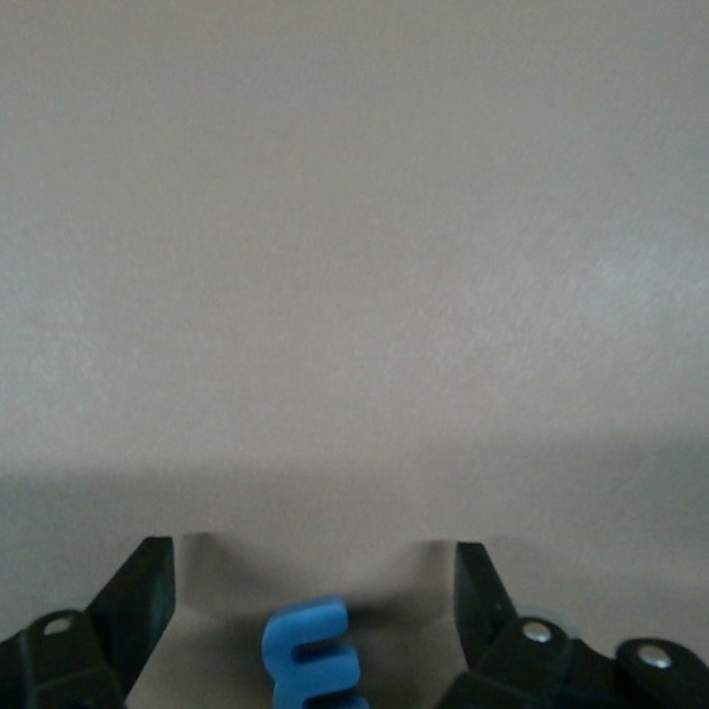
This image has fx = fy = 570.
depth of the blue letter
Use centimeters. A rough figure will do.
14

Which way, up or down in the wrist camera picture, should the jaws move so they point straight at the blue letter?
down

